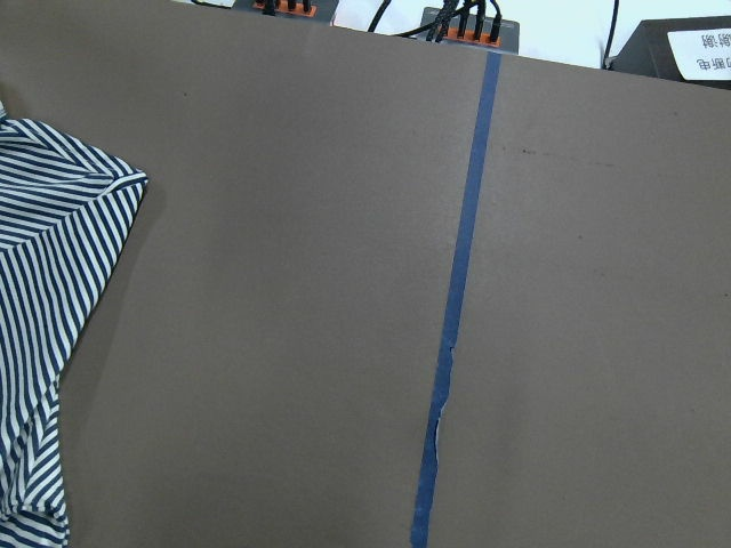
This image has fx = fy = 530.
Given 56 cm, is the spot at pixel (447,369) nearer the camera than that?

yes

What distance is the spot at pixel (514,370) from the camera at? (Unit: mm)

approx. 330 mm

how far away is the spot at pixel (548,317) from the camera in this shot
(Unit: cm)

approx. 33.9 cm

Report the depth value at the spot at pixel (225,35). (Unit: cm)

approx. 39.6 cm

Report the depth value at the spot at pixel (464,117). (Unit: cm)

approx. 38.0 cm

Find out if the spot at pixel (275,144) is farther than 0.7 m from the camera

no

